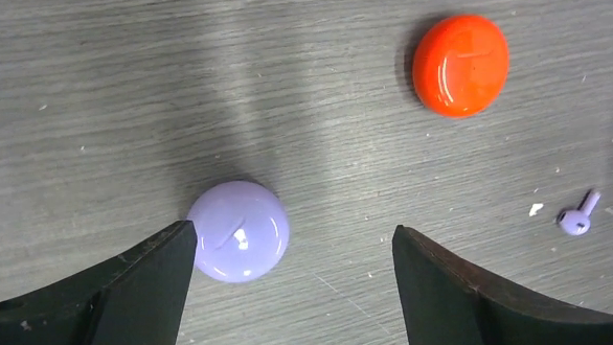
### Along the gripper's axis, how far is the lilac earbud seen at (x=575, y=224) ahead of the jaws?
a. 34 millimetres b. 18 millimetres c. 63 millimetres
c

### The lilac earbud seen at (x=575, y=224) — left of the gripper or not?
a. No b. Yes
a

